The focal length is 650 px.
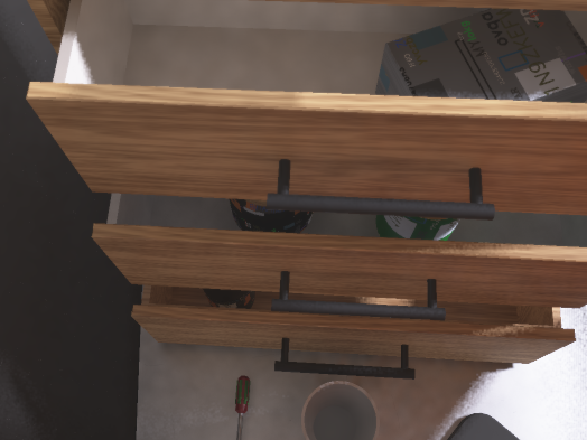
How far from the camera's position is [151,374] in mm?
763

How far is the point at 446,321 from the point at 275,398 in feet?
0.766

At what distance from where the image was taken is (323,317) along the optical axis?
638 mm

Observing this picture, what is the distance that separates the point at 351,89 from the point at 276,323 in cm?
23.9

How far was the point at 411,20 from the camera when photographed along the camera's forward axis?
1.788 ft

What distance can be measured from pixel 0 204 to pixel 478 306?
0.556 m

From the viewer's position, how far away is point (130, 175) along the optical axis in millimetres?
475

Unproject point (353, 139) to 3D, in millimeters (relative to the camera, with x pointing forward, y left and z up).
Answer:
(408, -37, 50)

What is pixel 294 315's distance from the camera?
0.639m

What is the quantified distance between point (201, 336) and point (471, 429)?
1.051 feet

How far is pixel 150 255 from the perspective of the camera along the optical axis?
0.547 metres

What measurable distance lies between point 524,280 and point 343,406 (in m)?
0.284

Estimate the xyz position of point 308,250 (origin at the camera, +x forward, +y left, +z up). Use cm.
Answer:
(51.1, -1.2, -2.4)

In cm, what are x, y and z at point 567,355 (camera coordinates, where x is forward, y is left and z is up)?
(77.2, -32.3, -16.0)

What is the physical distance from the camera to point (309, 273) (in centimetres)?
56.9

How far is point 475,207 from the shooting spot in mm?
422

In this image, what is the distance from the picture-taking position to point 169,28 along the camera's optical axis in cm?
56.4

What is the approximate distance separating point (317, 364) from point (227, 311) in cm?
11.8
